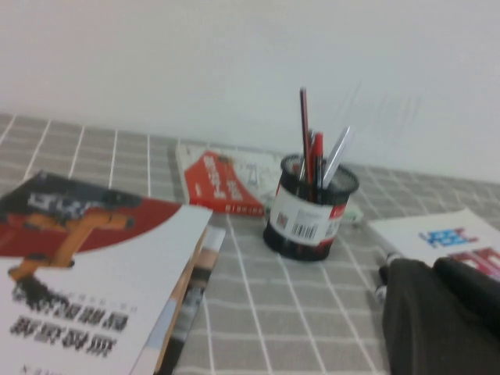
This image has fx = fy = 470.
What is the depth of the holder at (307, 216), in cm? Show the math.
Real span: about 7.6 cm
Edges: (274, 201), (340, 218)
Span in the image = sqrt((340 - 274)^2 + (218 - 201)^2) = 68 px
Distance from the camera = focal length * real span / span in the image = 470 * 7.6 / 68 = 52.5 cm
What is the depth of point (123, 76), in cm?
72.5
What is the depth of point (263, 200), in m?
0.627
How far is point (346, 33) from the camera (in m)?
0.729
